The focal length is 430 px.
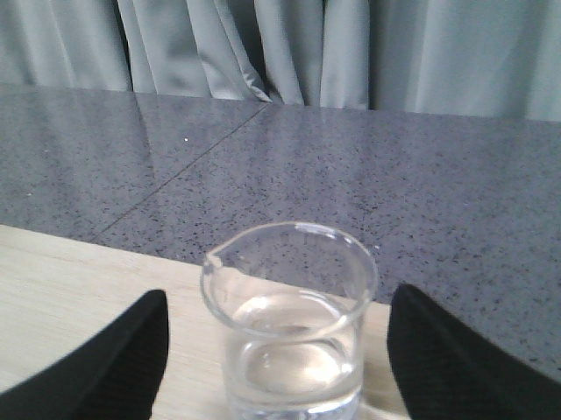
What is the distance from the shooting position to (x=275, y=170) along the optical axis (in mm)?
356

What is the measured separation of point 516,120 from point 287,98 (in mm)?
243

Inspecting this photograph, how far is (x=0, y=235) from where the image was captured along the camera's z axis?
0.827 feet

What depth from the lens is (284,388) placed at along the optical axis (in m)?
0.154

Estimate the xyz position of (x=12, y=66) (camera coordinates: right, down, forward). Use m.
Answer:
(-0.410, -0.202, 0.654)

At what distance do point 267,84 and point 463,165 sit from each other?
0.865 feet

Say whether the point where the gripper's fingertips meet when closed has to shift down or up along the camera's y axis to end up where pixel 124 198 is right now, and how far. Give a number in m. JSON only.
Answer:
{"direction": "up", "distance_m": 0.034}

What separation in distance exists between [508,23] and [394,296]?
15.57 inches

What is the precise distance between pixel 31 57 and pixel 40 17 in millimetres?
70

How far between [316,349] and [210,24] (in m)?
0.425

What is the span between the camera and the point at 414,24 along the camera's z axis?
1.440 feet

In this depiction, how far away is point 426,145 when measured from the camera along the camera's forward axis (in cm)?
38.5

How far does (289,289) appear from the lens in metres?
0.193

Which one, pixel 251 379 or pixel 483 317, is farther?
pixel 483 317

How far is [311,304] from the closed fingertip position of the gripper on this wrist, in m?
0.072

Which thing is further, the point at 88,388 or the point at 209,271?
the point at 209,271

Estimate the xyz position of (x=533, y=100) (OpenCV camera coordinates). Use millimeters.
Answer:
(254, -102, 441)

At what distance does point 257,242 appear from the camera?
0.133m

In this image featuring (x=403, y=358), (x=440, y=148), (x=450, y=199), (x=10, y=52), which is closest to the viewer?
(x=403, y=358)

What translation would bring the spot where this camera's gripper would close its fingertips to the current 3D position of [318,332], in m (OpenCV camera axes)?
(0.013, 0.019, 0.048)

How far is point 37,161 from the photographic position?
15.49 inches

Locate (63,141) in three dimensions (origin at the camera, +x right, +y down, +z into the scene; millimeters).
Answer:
(-222, -60, 436)

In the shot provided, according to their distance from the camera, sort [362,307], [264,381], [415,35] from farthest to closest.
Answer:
[415,35] > [362,307] > [264,381]

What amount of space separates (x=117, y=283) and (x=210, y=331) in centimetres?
6.0

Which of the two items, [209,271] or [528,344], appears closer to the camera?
[209,271]

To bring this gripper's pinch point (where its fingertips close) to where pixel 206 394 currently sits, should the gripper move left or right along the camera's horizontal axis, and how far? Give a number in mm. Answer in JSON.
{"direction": "left", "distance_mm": 28}

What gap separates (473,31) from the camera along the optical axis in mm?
411
